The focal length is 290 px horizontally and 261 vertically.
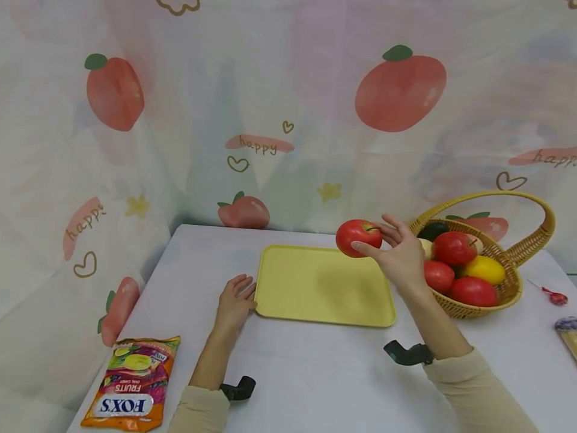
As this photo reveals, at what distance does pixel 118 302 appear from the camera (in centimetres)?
58.1

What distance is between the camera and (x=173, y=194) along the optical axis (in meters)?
0.789

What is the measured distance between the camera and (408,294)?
447 millimetres

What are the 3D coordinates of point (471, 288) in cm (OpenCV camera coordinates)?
(36.3, 15.9, 60.8)

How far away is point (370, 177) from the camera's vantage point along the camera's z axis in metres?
0.686

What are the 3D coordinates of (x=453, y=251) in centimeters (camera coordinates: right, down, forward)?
(35.0, 8.4, 64.9)

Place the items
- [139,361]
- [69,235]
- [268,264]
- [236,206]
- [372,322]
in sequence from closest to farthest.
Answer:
[69,235], [139,361], [372,322], [268,264], [236,206]

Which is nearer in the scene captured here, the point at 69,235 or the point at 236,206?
the point at 69,235

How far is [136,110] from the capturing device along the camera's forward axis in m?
0.613

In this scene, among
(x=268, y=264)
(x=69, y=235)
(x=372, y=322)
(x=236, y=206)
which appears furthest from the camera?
(x=236, y=206)

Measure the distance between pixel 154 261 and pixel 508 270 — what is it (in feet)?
2.732

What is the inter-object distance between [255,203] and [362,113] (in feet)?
1.211

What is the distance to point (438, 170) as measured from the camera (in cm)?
66.5

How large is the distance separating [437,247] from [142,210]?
2.261ft

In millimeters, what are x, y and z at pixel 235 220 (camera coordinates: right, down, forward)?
(-155, 12, 842)

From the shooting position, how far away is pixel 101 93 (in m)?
0.522

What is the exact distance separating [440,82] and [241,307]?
1.937ft

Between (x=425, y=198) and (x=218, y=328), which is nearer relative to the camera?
(x=218, y=328)

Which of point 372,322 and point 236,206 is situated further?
point 236,206

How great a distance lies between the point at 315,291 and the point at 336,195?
0.852 ft

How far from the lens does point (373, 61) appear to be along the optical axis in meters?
0.501

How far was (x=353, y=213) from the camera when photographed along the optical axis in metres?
0.773

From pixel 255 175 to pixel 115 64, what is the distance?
379 mm
